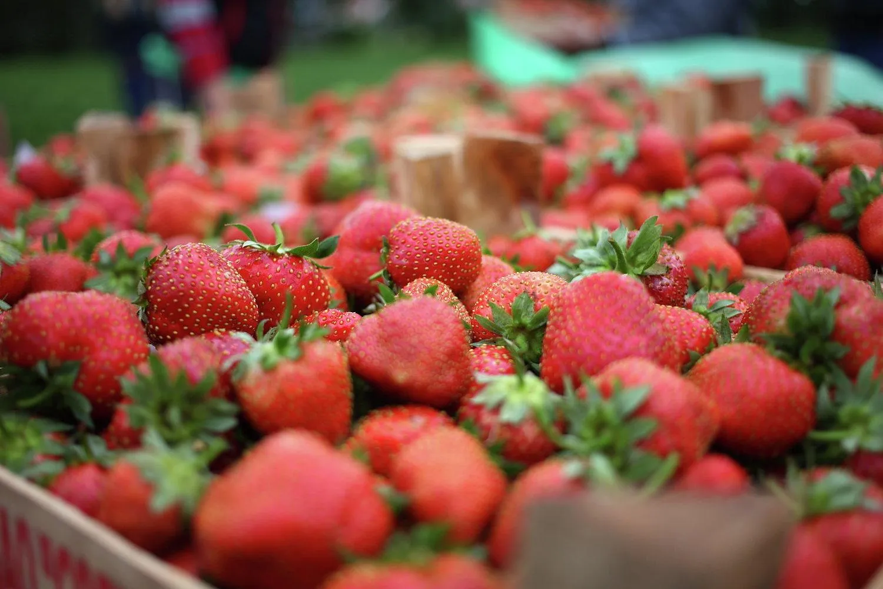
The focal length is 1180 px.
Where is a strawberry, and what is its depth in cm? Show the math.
Location: (598, 328)
Endpoints: (542, 358), (651, 300)
Apparent size = sqrt((651 - 542)^2 + (358 - 300)^2) = 123 px
Physical size ≈ 3.4 cm
Distance from the camera = focal length * physical size / apparent size = 1180 * 3.4 / 123 = 32.6 cm
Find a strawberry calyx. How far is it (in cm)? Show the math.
Location: (611, 436)
Endpoints: (563, 396), (666, 480)
Apparent size = sqrt((666 - 563)^2 + (480 - 396)^2) = 133 px
Physical size ≈ 3.2 cm
Distance from the camera = focal length * physical size / apparent size = 1180 * 3.2 / 133 = 28.4 cm
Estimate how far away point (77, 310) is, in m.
0.332
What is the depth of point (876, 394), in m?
0.306
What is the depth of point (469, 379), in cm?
33.0
